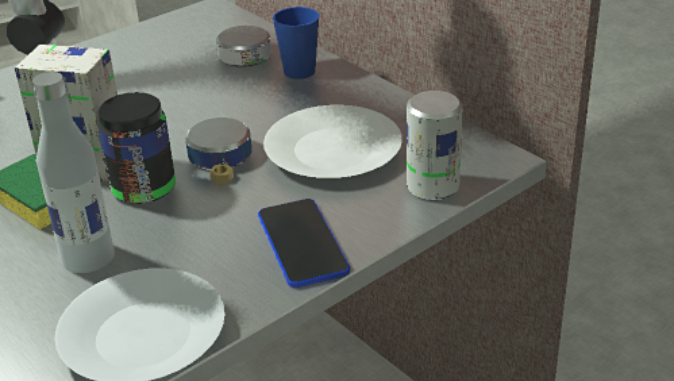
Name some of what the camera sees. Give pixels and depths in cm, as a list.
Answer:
- phone (303, 243): 109.4 cm

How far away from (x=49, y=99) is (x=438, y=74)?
24.45 inches

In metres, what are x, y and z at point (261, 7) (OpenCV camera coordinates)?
(-0.136, -0.329, 1.701)

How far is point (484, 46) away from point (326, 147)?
10.26 inches

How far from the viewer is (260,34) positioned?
1494mm

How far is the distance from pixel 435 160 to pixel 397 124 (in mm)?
200

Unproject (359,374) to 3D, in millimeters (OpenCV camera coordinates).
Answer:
(44, 351, 1829)

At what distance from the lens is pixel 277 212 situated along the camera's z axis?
114.6 cm

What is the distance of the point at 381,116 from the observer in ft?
4.279

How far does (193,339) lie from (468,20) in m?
0.604

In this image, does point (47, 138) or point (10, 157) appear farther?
point (10, 157)

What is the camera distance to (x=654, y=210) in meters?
2.221

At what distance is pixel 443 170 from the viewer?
3.739 ft

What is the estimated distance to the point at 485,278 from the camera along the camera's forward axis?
151.0 cm

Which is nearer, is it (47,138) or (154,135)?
(47,138)

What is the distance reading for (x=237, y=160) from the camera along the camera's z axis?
1.238 meters

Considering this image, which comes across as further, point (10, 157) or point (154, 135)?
point (10, 157)

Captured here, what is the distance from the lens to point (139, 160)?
1.145m
